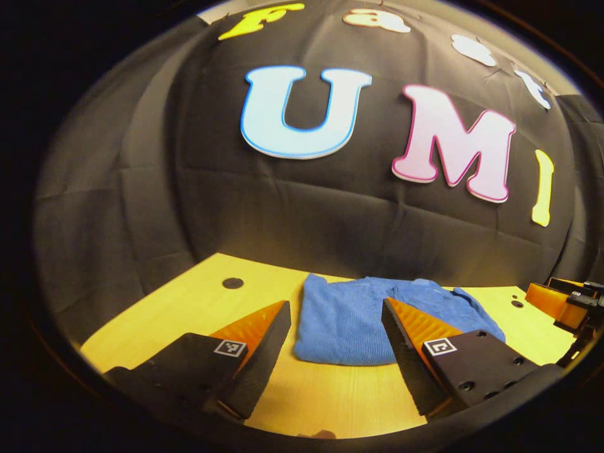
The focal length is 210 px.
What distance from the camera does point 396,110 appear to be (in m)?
0.39

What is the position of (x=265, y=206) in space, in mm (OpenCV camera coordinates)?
(-99, -60, 530)

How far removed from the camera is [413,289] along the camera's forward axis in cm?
42.3

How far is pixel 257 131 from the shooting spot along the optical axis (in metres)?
0.47

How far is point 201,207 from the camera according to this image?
0.58 metres

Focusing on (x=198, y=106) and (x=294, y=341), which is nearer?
(x=294, y=341)

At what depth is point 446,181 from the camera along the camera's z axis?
1.326 feet

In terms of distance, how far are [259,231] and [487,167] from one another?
68.7cm

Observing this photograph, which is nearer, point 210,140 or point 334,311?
point 334,311

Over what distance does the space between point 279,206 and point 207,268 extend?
26.3cm

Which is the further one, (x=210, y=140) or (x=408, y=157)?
(x=210, y=140)

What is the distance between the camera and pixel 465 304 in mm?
339

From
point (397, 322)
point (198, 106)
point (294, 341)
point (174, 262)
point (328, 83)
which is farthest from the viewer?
point (174, 262)

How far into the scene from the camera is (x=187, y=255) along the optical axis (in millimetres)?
638

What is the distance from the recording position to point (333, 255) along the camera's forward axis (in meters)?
0.53

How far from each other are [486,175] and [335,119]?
1.484 ft

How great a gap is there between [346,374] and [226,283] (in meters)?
0.33

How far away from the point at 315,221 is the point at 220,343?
0.45 m

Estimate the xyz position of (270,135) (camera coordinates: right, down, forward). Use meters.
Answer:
(-0.089, -0.262, 0.464)

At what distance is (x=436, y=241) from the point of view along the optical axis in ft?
1.48

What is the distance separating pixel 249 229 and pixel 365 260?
13.25 inches

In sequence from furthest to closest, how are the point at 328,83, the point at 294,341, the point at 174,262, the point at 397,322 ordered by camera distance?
the point at 174,262
the point at 328,83
the point at 294,341
the point at 397,322

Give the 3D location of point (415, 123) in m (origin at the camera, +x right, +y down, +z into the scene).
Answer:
(0.272, -0.300, 0.383)
